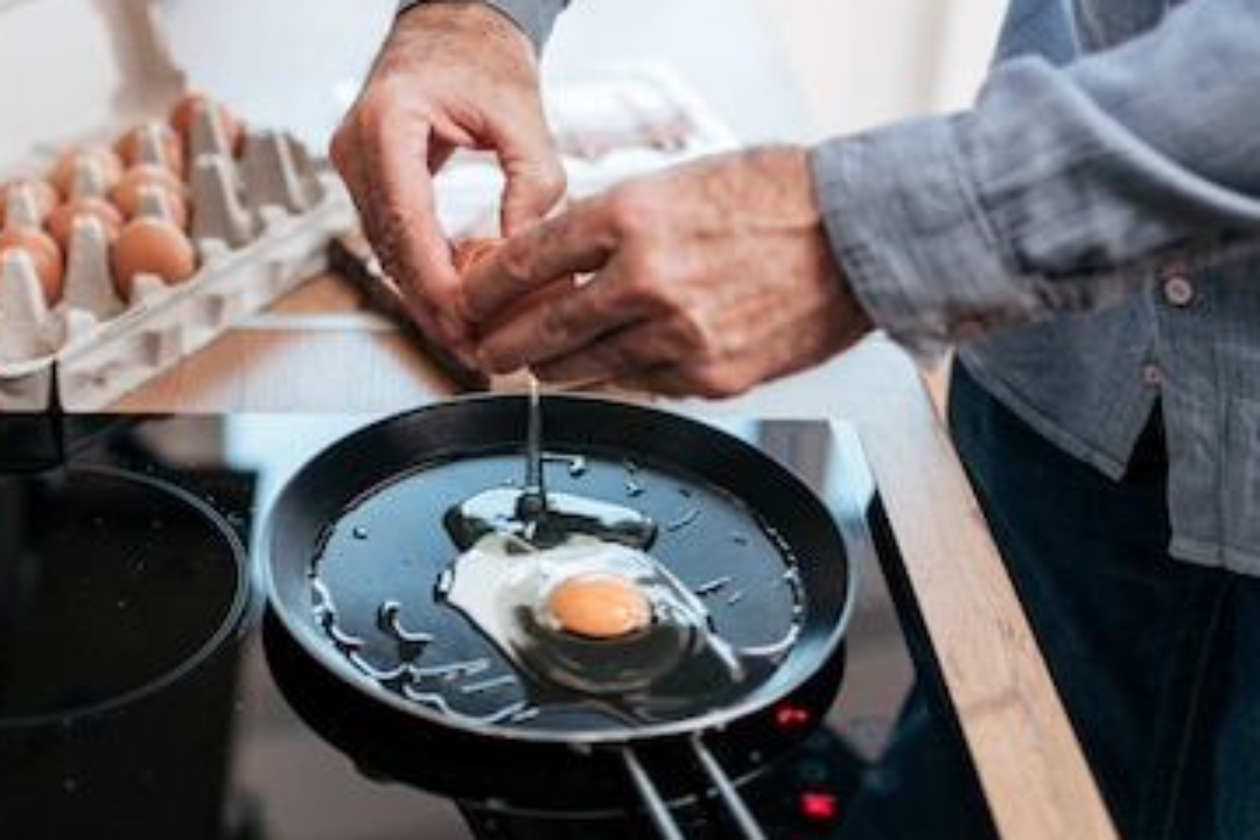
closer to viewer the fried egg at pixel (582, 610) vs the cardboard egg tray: the fried egg
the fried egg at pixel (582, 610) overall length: 0.12 meters
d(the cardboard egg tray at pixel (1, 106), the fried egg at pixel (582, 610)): 0.53 meters
